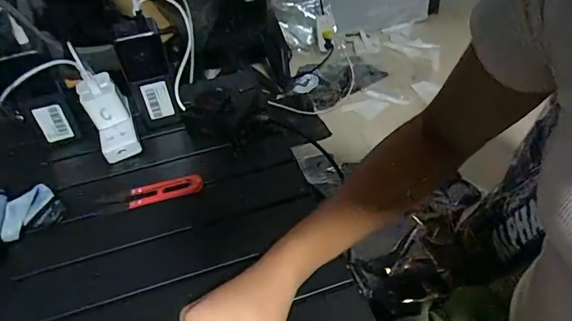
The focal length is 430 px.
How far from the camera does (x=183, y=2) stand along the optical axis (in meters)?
0.554

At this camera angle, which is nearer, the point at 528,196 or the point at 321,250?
the point at 321,250

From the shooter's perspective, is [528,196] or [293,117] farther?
[293,117]

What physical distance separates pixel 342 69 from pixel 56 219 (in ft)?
3.372

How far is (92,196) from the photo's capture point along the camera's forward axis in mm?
477

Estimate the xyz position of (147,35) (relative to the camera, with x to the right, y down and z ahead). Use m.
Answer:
(-0.159, -0.145, 0.501)

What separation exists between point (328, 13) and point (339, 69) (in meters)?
0.254

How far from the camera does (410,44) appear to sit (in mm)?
1548

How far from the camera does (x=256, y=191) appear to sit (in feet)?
1.620

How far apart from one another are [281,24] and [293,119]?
46.4 cm

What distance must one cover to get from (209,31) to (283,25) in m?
0.390

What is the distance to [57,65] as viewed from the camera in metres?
0.503

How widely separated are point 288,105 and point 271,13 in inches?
13.72

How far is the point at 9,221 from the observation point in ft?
1.509

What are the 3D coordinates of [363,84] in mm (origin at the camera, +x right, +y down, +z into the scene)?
(244, -239, 1340)

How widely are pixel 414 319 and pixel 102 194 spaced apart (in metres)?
0.359

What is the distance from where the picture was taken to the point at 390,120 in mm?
1261

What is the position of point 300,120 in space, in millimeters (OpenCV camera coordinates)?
(42, -113, 1197)

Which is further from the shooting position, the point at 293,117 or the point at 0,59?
the point at 293,117

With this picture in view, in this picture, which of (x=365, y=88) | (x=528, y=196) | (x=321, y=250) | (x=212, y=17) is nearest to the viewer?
(x=321, y=250)

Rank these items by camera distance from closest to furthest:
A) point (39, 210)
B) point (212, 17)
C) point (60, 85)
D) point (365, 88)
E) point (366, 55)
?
point (39, 210) < point (60, 85) < point (212, 17) < point (365, 88) < point (366, 55)

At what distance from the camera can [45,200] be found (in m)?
0.461

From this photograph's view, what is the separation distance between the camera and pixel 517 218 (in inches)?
23.98
